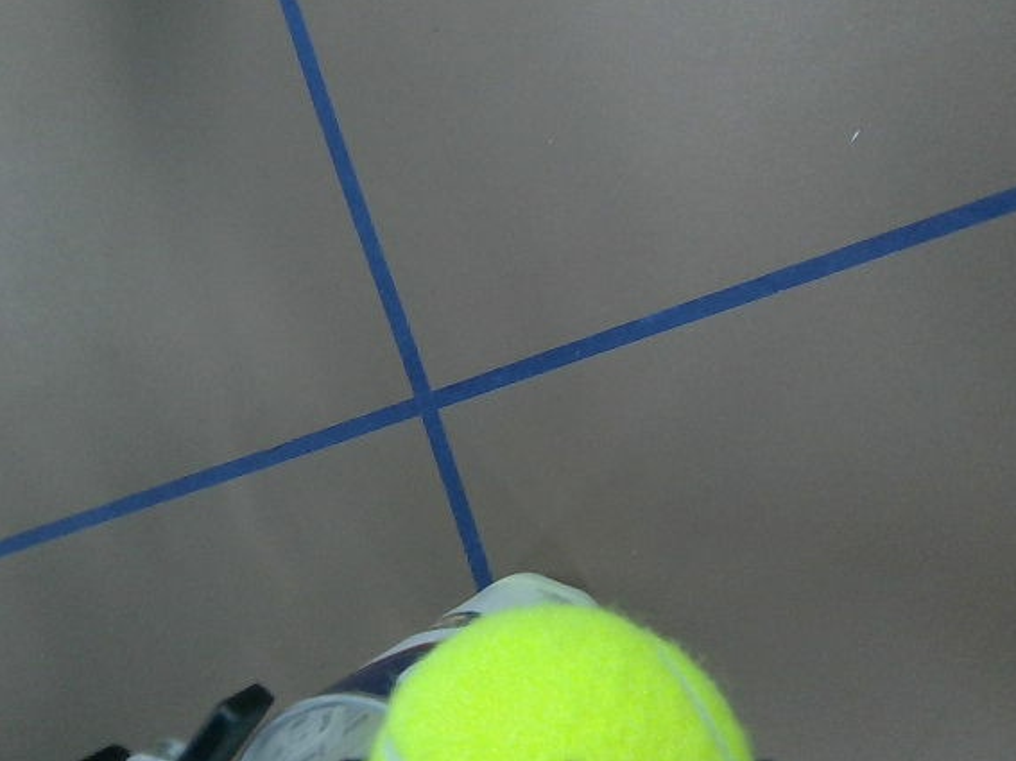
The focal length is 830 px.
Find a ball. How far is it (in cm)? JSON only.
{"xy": [554, 688], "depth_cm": 12.6}
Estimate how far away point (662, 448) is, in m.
0.402
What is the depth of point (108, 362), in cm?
48.9
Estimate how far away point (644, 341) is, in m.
0.405
